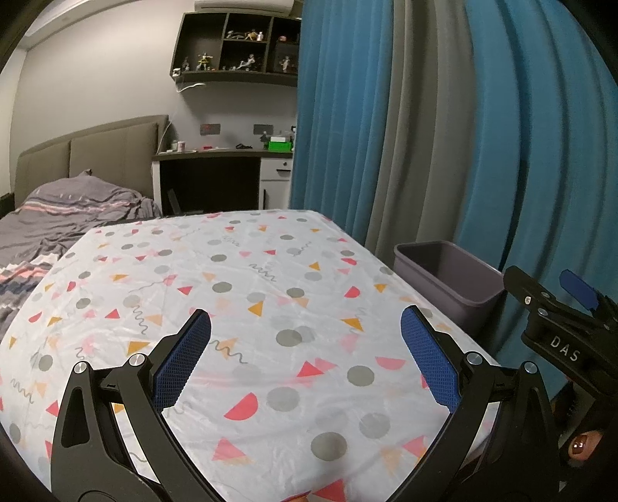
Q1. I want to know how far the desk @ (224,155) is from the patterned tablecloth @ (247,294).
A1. 125.2 cm

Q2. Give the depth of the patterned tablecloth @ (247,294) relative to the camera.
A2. 35.4 cm

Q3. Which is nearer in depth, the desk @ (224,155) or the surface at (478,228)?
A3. the surface at (478,228)

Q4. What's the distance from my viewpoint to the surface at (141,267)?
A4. 37.3 cm

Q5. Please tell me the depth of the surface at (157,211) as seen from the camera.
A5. 127.3 cm

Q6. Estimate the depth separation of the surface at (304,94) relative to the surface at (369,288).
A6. 81.6 cm

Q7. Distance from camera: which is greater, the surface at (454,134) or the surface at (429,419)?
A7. the surface at (454,134)

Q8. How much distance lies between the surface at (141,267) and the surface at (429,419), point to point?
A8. 51.1 cm

